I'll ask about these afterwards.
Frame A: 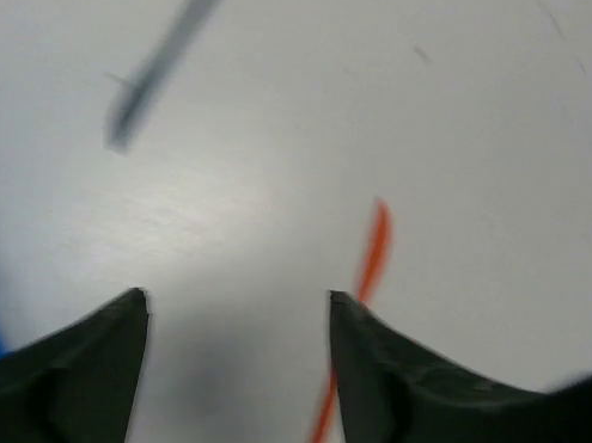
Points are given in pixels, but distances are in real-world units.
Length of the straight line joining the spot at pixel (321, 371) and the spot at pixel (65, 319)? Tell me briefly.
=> About 161 mm apart.
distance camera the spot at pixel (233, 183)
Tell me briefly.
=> Somewhere near 295 mm.
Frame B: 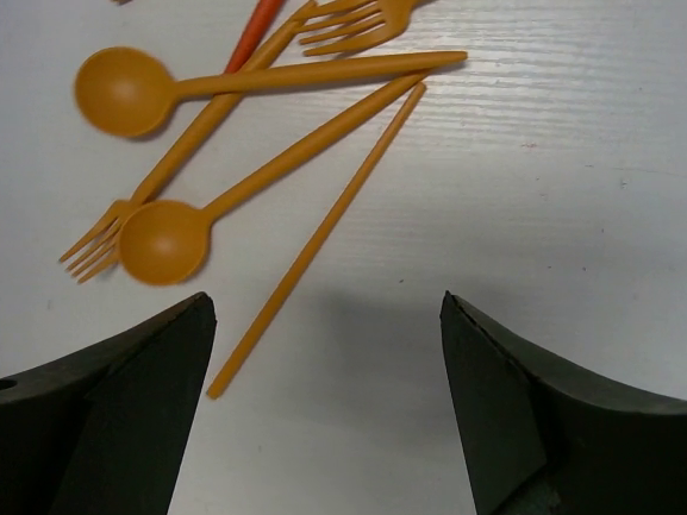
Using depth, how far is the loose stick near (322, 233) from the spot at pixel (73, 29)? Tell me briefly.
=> I'd say 159 mm.
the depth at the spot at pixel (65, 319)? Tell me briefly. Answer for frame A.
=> Approximately 263 mm.
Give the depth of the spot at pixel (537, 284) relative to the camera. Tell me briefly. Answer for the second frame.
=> Depth: 203 mm.
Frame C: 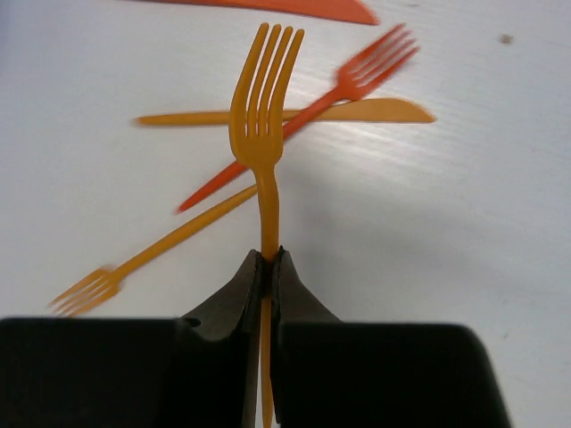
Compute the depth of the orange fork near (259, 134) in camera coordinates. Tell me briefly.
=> Close to 140 mm.
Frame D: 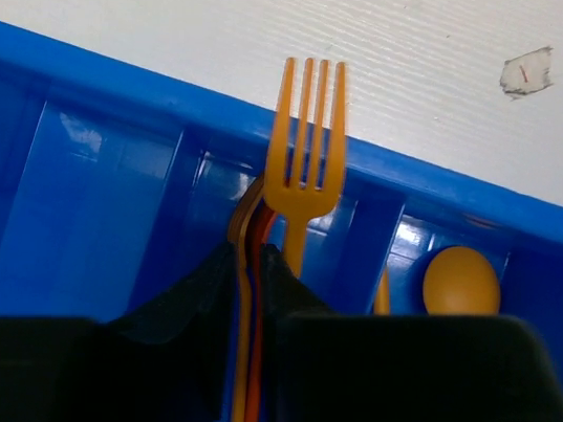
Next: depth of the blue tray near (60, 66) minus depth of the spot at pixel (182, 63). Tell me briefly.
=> Depth difference is -85 mm.
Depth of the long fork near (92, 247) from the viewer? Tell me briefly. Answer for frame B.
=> Roughly 243 mm from the viewpoint.
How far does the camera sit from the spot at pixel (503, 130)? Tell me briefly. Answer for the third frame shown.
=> 204 mm, roughly.
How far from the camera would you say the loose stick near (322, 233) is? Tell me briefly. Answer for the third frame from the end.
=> 218 mm from the camera.
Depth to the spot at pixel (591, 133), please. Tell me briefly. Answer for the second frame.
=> Its depth is about 186 mm.
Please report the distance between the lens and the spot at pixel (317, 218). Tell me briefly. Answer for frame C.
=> It's 227 mm away.
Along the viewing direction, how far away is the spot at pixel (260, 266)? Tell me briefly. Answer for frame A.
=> It's 294 mm away.
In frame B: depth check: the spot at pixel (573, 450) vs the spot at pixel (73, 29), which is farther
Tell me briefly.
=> My answer is the spot at pixel (73, 29).
